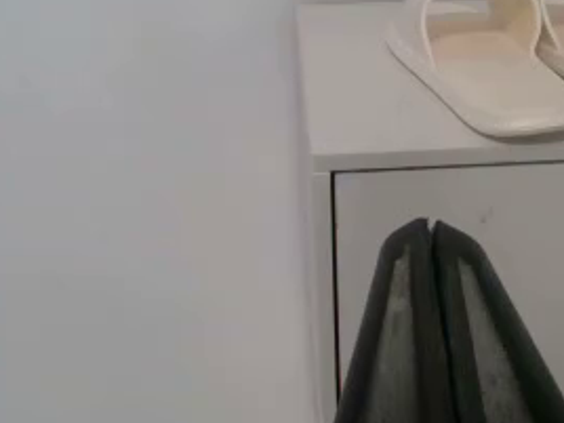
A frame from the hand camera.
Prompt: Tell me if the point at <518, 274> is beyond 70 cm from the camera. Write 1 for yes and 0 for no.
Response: 0

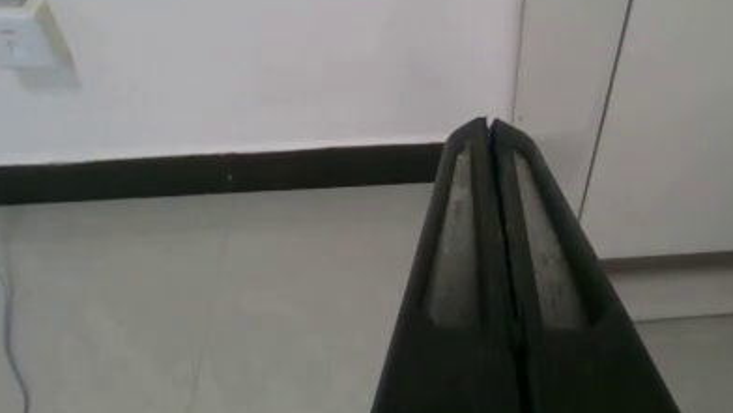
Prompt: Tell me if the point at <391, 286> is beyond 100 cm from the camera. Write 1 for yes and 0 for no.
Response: 0

